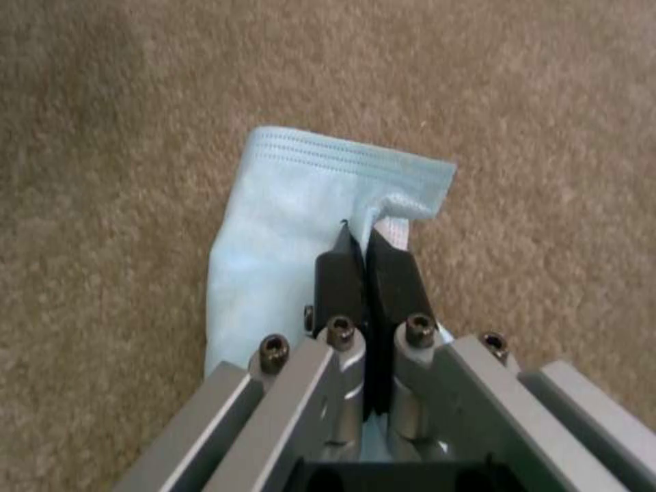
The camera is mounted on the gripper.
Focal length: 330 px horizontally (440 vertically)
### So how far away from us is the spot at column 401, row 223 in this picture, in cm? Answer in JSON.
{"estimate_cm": 14.3}

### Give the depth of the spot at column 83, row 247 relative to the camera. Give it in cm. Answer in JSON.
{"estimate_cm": 12.5}

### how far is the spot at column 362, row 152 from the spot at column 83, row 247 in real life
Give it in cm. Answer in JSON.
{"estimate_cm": 11.4}

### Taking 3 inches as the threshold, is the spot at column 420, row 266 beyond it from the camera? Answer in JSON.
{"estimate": true}

